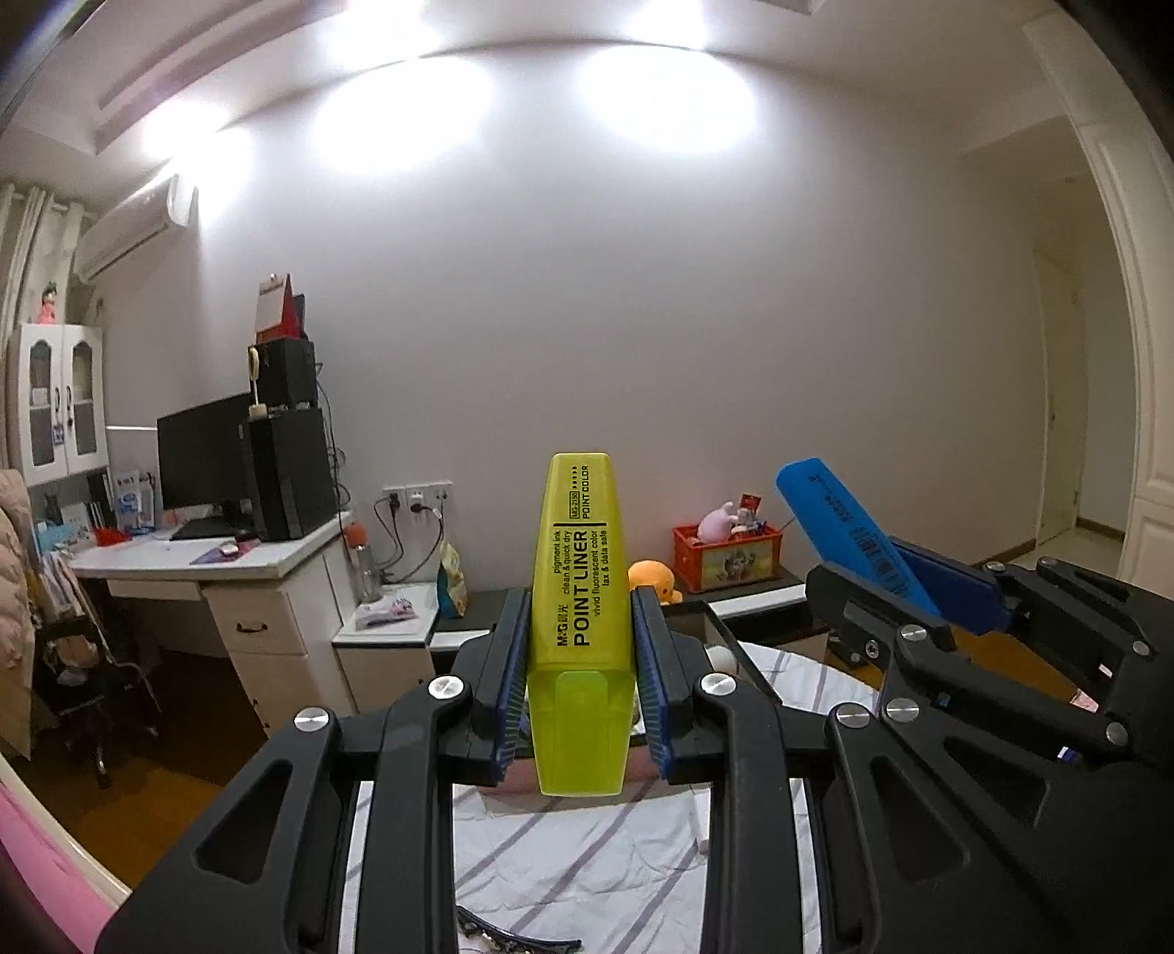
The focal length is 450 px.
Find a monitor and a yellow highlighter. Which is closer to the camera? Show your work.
Monitor: pixel (205, 456), depth ≈ 117.8 cm
Yellow highlighter: pixel (580, 587), depth ≈ 11.2 cm
Comparison: 11.2 < 117.8
Closer to the camera: yellow highlighter
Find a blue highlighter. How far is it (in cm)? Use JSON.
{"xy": [851, 535], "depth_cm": 12.2}
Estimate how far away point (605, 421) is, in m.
1.459
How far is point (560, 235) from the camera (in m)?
1.339
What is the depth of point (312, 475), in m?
1.216
